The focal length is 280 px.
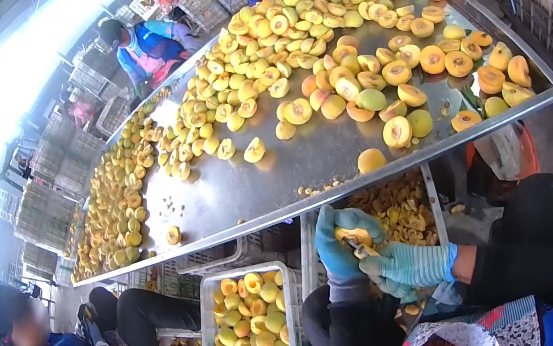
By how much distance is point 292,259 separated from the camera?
1026 mm

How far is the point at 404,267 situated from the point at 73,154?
8.174ft

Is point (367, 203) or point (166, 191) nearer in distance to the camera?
point (367, 203)

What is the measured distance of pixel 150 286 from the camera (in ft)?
4.27

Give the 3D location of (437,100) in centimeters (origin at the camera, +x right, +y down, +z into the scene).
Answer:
(33.4, -15.3, 49.5)

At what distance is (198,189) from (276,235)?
1.128 ft

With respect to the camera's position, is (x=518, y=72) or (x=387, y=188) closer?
(x=518, y=72)

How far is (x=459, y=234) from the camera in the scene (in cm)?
67.9

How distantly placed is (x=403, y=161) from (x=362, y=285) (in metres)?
0.21

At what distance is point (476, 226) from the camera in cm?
66.2

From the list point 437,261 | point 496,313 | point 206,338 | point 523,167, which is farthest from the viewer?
point 206,338

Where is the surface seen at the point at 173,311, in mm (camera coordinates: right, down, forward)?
(-410, 531, 922)

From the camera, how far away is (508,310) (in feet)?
0.67

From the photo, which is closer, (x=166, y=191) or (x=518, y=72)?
(x=518, y=72)

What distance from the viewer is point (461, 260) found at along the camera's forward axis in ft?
0.93

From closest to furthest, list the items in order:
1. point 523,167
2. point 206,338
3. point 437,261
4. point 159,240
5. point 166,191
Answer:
point 437,261, point 523,167, point 206,338, point 159,240, point 166,191

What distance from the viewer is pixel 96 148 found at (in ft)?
6.91

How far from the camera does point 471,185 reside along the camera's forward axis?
616mm

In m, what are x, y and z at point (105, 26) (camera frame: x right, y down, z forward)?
(-1.383, -1.135, 1.651)

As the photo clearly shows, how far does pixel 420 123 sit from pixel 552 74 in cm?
30.5

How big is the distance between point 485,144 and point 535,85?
0.28 metres

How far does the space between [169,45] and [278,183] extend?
62.09 inches

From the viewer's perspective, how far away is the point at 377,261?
1.126ft
